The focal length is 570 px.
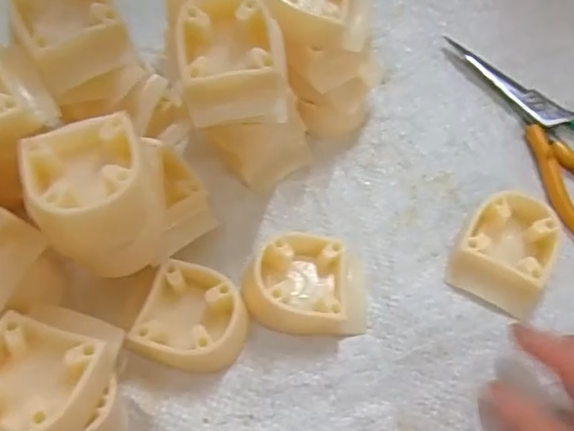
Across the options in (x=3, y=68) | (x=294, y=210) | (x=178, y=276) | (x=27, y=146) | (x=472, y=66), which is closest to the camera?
(x=27, y=146)

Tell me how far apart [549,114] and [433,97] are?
7.2cm

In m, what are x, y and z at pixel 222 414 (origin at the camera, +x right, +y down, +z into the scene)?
(-0.030, 0.092, 0.268)

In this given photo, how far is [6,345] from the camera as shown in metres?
0.228

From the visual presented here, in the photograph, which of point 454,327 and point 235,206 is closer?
point 454,327

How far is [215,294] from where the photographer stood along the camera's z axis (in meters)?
0.278

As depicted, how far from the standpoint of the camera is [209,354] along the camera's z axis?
267 mm

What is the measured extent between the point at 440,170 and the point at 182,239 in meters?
0.160

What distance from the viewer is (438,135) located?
1.182 ft

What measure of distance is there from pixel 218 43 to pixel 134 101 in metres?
0.076

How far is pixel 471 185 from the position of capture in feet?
1.123

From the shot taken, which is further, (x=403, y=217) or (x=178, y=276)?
(x=403, y=217)

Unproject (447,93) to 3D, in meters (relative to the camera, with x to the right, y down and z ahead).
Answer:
(0.106, -0.080, 0.377)

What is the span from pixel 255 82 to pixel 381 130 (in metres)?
0.120

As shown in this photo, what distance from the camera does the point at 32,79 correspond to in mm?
262

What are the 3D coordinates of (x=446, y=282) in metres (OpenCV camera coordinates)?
(0.085, 0.036, 0.307)

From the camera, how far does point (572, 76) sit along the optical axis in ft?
1.286

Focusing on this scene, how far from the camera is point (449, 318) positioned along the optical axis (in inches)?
11.69

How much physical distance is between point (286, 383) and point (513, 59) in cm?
27.6

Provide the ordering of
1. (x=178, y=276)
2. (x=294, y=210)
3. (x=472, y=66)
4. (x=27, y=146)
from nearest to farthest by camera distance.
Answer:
(x=27, y=146), (x=178, y=276), (x=294, y=210), (x=472, y=66)

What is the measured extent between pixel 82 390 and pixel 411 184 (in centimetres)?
21.2

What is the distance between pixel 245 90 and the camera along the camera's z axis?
0.265 m

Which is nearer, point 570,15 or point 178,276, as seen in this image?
point 178,276
